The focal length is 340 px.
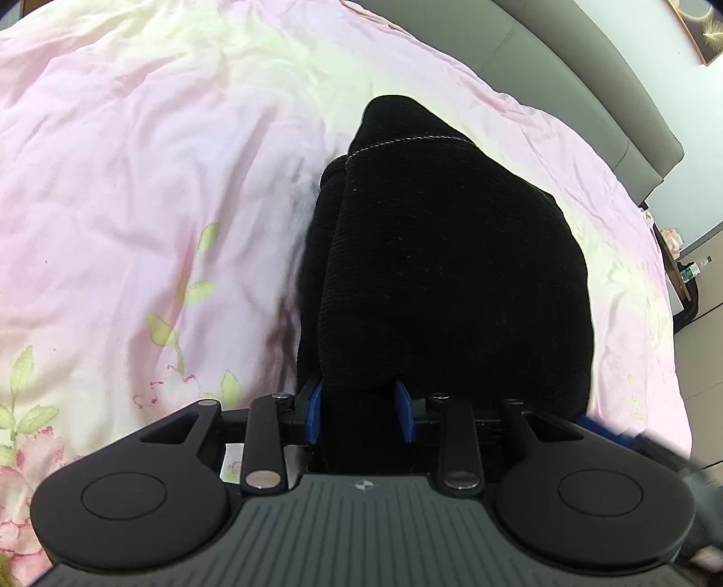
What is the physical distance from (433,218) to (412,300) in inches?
1.55

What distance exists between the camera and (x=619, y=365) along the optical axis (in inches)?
16.40

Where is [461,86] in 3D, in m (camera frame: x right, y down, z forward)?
(0.196, -0.459, 0.572)

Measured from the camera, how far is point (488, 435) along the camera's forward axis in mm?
89

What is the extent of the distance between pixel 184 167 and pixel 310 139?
12.1 centimetres

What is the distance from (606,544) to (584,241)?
63.2cm

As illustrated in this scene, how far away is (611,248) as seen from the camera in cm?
58.4

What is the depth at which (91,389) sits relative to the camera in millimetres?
120

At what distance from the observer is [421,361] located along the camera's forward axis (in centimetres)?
14.2

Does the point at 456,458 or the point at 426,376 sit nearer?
the point at 456,458

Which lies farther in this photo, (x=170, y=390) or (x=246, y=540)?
(x=170, y=390)

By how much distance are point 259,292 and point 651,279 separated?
3.044 ft

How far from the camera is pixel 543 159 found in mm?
613

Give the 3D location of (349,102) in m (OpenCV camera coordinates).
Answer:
(-0.020, -0.230, 0.330)

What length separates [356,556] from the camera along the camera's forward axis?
0.043 meters

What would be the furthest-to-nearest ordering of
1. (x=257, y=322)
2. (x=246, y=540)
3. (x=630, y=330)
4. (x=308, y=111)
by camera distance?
(x=630, y=330), (x=308, y=111), (x=257, y=322), (x=246, y=540)

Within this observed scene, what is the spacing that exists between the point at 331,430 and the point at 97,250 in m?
0.165

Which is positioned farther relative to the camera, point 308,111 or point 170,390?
point 308,111

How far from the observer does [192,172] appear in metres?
0.197

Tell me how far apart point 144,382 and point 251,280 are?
8.8 cm

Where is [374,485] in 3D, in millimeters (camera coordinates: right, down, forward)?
(2, 36, 60)

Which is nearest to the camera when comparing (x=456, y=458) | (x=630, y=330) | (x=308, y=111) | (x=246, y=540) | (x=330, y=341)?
(x=246, y=540)

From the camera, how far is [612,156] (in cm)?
106.8
